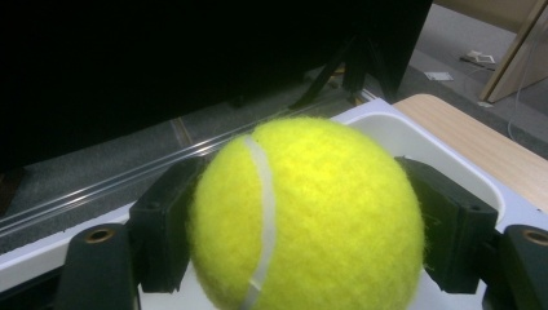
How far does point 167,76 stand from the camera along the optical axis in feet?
3.286

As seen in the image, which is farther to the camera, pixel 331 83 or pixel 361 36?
pixel 331 83

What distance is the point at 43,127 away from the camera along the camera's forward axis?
0.917 metres

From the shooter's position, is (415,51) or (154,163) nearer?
(154,163)

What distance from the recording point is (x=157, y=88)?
39.99 inches

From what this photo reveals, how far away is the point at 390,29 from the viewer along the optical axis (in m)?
1.140

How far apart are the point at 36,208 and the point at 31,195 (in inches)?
3.98

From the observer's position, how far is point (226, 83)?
1.151 m

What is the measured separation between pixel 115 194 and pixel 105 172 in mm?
140

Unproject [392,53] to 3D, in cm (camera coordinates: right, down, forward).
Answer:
(51.3, -43.8, 121.0)

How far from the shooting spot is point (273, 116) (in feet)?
4.496

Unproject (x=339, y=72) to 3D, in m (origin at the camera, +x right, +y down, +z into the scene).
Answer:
(0.368, -0.458, 1.570)

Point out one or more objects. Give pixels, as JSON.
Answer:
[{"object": "yellow tennis ball", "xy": [323, 226]}]

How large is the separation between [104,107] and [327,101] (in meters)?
0.998

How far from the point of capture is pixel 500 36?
1.898 m

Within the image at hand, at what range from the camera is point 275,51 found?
1.152 meters

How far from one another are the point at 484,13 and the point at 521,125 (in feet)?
1.816

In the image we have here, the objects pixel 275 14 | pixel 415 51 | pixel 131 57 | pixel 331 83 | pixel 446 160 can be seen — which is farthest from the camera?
pixel 415 51
